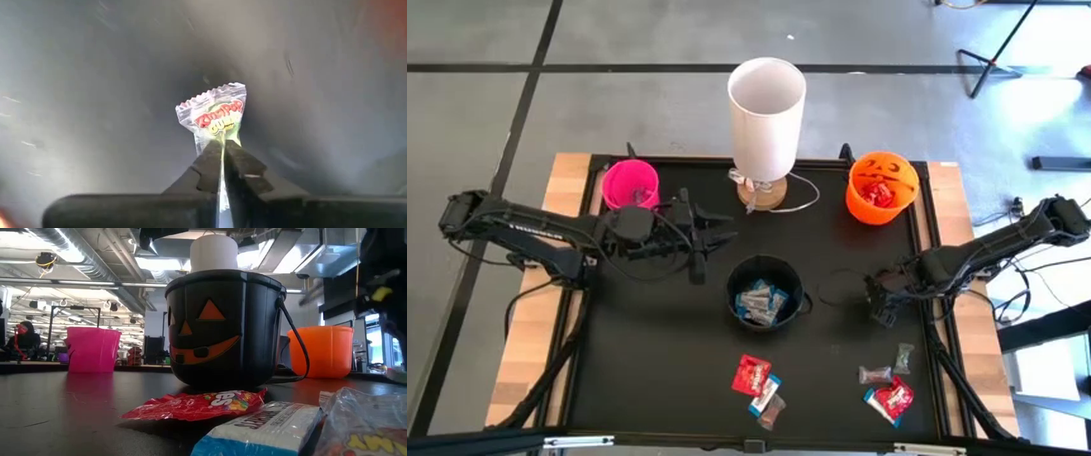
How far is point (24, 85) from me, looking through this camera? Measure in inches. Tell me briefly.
5.5 inches.

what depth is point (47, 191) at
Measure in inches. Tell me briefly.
It's 6.2 inches away.

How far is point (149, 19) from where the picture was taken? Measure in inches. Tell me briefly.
About 5.1 inches from the camera.

